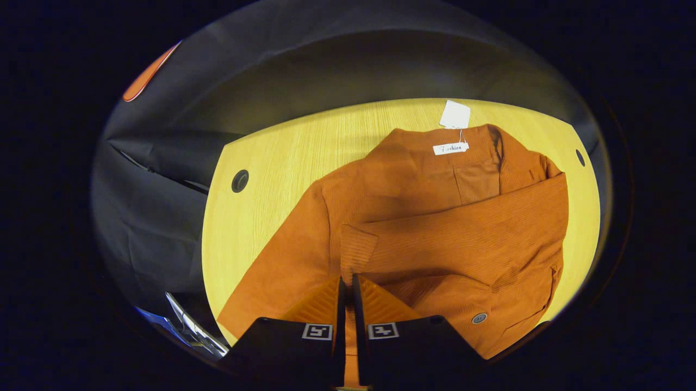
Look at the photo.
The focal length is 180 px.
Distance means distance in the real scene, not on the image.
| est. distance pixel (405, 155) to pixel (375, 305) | 8 in |
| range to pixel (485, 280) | 6 in |
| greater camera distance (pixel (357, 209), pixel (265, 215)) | pixel (265, 215) |
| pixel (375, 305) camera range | 4 in |
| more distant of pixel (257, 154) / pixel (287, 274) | pixel (257, 154) |
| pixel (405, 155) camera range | 9 in |
